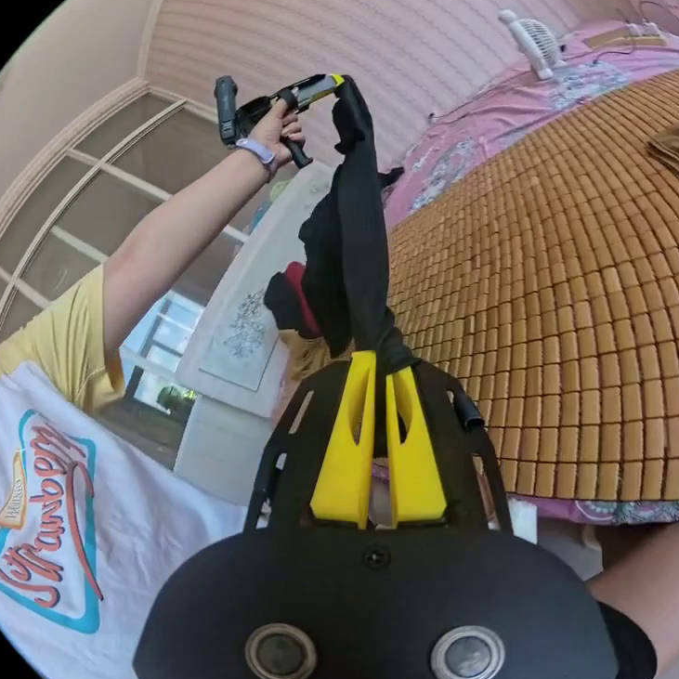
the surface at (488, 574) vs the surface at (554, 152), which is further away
surface at (554, 152)

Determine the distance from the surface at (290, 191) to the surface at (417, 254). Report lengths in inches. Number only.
60.6

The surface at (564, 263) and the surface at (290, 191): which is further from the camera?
surface at (290, 191)

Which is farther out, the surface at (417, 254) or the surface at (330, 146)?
surface at (330, 146)

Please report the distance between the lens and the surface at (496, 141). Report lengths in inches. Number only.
23.4

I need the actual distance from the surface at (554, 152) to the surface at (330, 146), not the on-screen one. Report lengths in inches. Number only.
76.7

